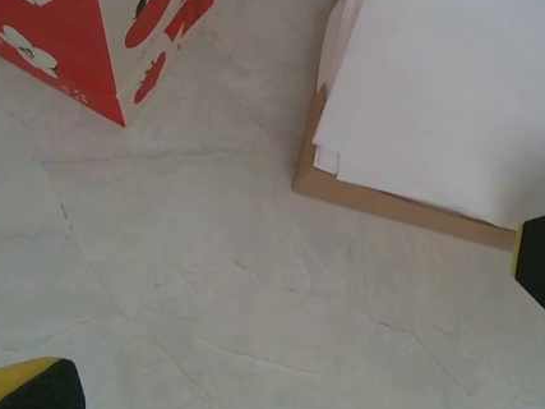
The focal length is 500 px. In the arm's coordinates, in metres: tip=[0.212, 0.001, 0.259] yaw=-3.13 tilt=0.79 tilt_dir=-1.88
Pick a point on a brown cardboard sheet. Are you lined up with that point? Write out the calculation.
Brown cardboard sheet: pixel (407, 206)
Going straight down, the gripper lands at: (209, 355)
Offset right in the image ~ 0.123 m
Offset up in the image ~ 0.096 m
Image right, in the arm's axes = (cos(yaw), sin(yaw)) = (cos(-3.13), sin(-3.13)) = (-1.000, -0.012)
Image up, in the arm's axes = (-sin(yaw), cos(yaw)) = (0.012, -1.000)
Move = offset right * image right + offset up * image up = 0.123 * (-1.000, -0.012) + 0.096 * (0.012, -1.000) = (-0.122, -0.097) m
Target = tip + move = (0.212, 0.001) + (-0.122, -0.097) = (0.090, -0.096) m
Length of the move = sqrt((-0.122)**2 + (-0.097)**2) = 0.156 m
Lined up (within 0.02 m)? 0.156 >= 0.02, so no
